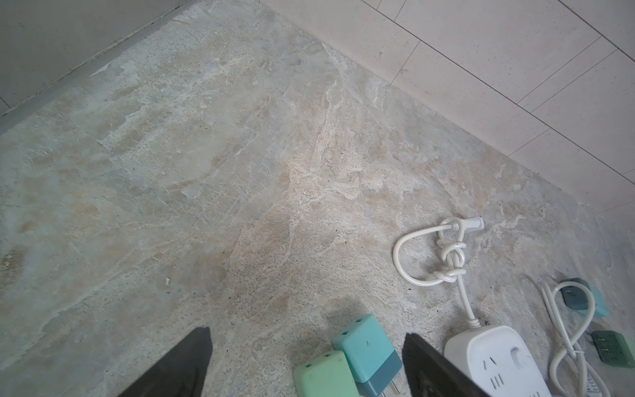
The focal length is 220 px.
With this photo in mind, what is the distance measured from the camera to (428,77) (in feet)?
1.501

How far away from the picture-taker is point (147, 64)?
261 millimetres

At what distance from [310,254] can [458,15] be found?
0.462 metres

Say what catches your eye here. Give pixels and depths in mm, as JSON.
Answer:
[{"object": "tabletop", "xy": [240, 172], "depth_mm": 241}, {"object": "white socket cube", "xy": [495, 361], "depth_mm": 215}]

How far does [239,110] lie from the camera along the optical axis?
280 millimetres

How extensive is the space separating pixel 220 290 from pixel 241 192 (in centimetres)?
9.3

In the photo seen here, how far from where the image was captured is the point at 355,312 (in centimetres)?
22.0

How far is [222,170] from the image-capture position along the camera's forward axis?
0.235m

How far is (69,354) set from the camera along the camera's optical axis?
0.466 ft

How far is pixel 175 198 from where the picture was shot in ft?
0.678

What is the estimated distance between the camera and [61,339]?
14.3 centimetres

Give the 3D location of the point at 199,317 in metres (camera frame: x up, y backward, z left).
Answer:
(-0.078, -0.174, 0.084)

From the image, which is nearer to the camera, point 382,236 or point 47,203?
point 47,203

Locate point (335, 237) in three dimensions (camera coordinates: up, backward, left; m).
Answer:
(-0.028, -0.248, -0.032)

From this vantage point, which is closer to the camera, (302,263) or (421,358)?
(421,358)

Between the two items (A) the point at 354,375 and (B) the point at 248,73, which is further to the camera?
(B) the point at 248,73

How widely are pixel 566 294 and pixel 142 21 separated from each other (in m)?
0.768

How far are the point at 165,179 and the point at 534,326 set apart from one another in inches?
19.09
